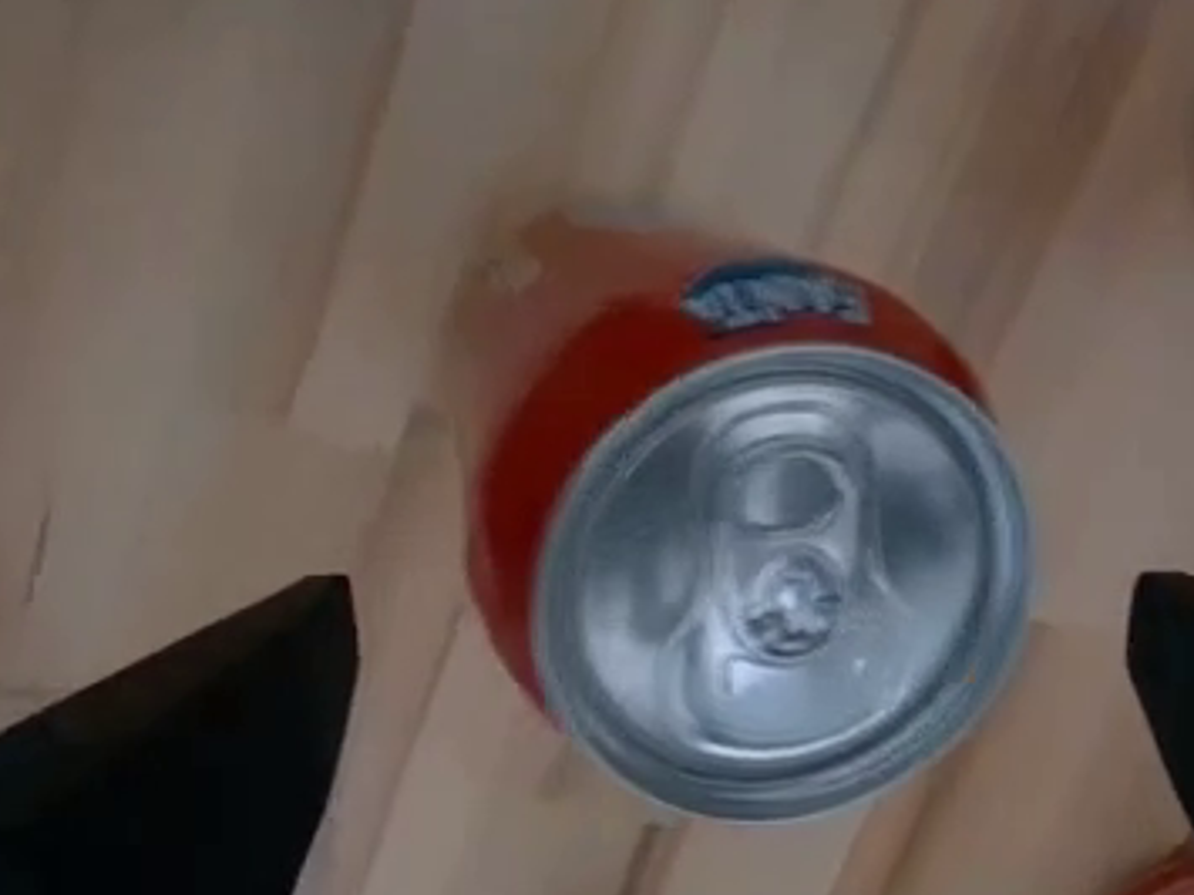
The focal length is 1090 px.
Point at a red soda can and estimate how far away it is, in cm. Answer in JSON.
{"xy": [748, 523], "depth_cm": 11.0}
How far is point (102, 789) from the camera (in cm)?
6.5
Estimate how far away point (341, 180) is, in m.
0.209
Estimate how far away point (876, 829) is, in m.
0.272
